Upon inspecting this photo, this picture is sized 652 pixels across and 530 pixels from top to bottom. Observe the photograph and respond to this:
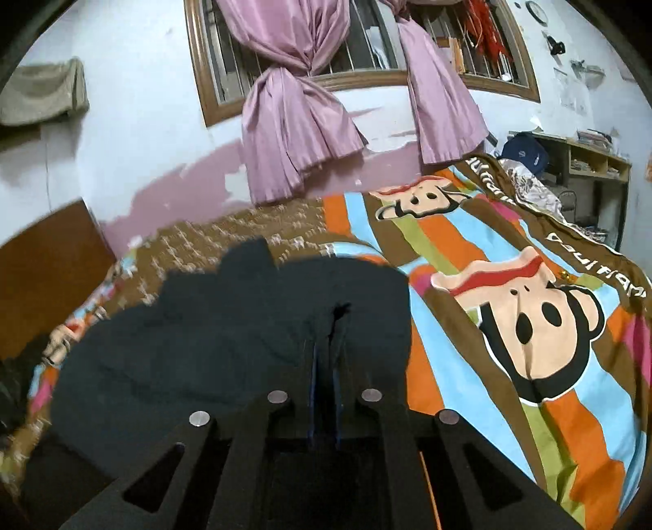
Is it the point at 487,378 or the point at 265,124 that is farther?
the point at 265,124

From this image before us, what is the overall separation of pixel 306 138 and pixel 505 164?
78.2cm

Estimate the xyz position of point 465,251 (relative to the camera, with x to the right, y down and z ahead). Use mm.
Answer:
(316, -72, 484)

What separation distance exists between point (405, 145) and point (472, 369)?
1.011 metres

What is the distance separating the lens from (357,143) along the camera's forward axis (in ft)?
2.855

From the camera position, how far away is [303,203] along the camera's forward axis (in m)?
0.826

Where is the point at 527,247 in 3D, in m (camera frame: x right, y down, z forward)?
(0.435, -0.077, 0.392)

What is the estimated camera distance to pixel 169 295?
0.369 meters

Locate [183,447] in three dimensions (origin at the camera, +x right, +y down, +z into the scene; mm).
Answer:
(-39, 46, 52)

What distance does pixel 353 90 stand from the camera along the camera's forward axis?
0.796m

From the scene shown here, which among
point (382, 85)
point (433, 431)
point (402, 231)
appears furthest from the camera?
point (382, 85)

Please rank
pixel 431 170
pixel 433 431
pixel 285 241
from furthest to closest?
pixel 431 170 > pixel 285 241 > pixel 433 431

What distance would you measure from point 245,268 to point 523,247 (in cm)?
55.2

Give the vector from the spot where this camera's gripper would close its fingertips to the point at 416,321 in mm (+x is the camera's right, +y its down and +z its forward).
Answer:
(104, 5, 132)

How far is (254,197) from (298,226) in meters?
0.579

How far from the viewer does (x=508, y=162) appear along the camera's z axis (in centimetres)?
69.2

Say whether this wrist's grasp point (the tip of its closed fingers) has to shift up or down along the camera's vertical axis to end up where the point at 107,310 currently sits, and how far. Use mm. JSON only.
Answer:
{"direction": "down", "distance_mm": 41}

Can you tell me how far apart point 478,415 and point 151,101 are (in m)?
1.459

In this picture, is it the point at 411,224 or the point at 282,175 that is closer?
the point at 411,224

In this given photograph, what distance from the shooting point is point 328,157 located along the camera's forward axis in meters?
0.884

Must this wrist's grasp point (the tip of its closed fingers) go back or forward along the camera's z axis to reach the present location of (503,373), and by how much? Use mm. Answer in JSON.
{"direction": "forward", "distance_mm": 67}

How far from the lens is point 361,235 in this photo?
628mm

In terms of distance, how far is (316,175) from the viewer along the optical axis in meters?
0.982

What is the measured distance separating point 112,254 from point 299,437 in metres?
1.610

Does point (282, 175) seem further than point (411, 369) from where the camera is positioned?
Yes

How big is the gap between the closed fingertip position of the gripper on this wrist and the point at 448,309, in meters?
0.230

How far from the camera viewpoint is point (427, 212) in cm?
67.5
